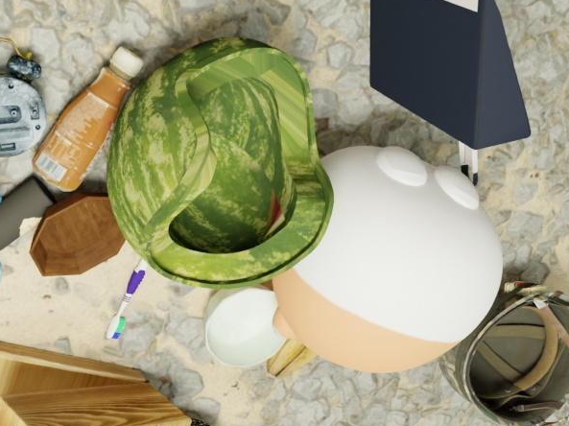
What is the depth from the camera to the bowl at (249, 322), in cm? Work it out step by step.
Opposite edges: (204, 339), (285, 339)
Real span across the line of sight ≈ 10.5 cm
Span in the image = 285 - 204 = 81 px
Focal length ≈ 880 px
Depth = focal length × real span / span in the image = 880 × 10.5 / 81 = 114.1 cm
